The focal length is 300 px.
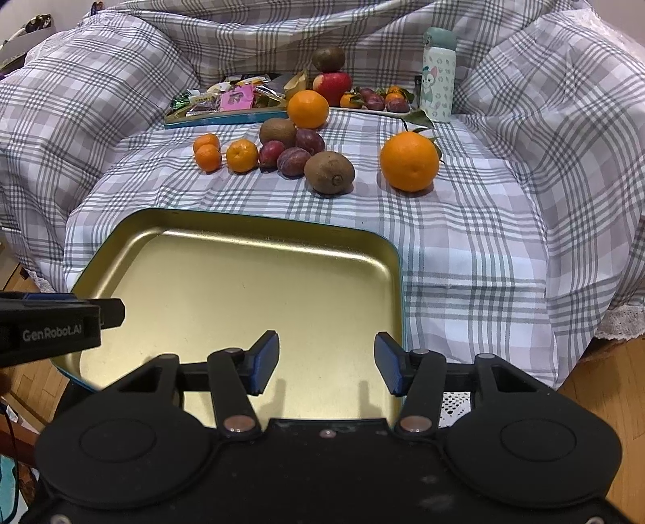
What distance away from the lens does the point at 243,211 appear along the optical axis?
32.4cm

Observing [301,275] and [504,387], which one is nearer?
[504,387]

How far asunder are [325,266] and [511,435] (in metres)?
0.26

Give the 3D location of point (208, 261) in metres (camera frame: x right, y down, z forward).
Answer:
(-0.126, -0.003, 0.294)

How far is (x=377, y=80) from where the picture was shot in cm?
57.8

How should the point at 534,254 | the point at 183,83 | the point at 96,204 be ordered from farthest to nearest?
the point at 183,83 → the point at 96,204 → the point at 534,254

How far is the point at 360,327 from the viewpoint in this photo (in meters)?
0.26

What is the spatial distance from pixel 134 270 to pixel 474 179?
0.43 meters

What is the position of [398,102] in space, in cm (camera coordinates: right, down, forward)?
(12.4, -29.8, 48.7)

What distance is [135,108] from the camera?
456 millimetres

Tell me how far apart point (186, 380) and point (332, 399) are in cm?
15.6

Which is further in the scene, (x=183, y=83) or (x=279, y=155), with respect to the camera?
(x=183, y=83)

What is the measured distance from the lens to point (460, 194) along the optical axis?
34.2 cm

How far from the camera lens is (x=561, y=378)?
0.778 feet

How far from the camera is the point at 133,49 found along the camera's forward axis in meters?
0.43

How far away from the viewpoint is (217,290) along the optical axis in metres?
0.27

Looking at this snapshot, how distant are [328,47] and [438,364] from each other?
23.24 inches

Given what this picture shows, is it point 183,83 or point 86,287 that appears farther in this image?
point 183,83

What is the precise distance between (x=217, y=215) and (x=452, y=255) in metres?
0.24

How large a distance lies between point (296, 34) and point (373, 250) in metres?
0.51

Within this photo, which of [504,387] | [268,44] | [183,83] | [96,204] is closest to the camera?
[504,387]

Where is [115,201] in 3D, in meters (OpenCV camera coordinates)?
(-0.321, -0.095, 0.358)

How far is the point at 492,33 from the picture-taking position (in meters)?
0.39
